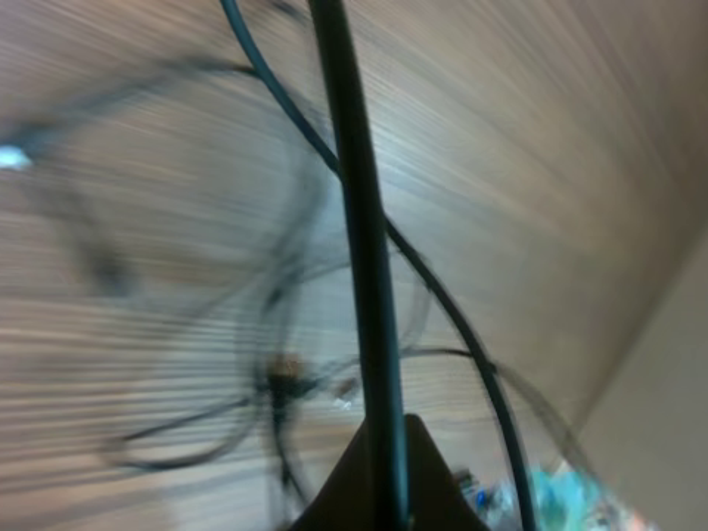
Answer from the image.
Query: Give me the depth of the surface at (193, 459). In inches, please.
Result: approximately 13.0in
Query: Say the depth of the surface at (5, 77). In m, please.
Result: approximately 0.184m
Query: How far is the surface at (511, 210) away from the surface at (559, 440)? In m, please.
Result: approximately 0.627m
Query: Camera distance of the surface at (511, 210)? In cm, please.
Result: approximately 40.9cm
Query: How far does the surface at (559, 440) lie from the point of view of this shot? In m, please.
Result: approximately 0.851m
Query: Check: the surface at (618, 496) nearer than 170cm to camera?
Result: yes
